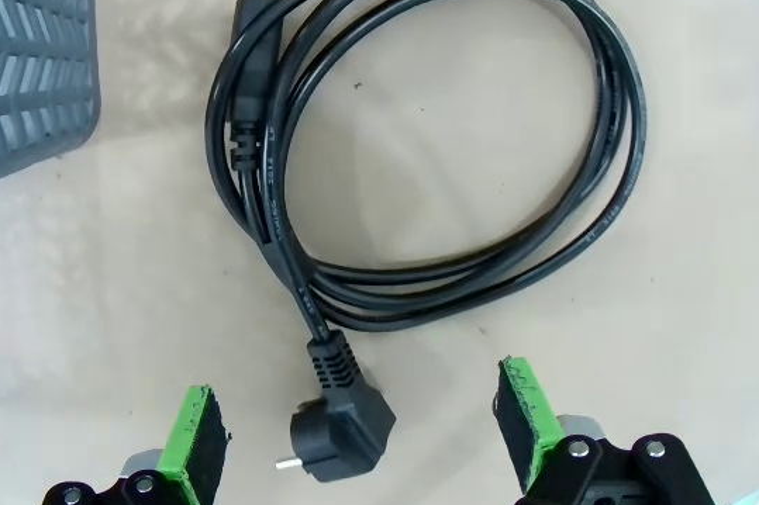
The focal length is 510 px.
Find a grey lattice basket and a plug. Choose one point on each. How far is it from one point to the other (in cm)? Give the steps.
Grey lattice basket: at (2, 68), depth: about 10.6 cm
Plug: at (340, 431), depth: about 18.7 cm
Gap across the image: about 14.8 cm
Depth gap = 18.7 - 10.6 = 8.1 cm
Straight-line distance = sqrt(gap across the image^2 + depth gap^2) = sqrt(14.8^2 + 8.1^2) = 16.9 cm
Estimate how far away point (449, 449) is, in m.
0.230
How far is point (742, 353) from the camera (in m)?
0.235
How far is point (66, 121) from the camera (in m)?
0.151
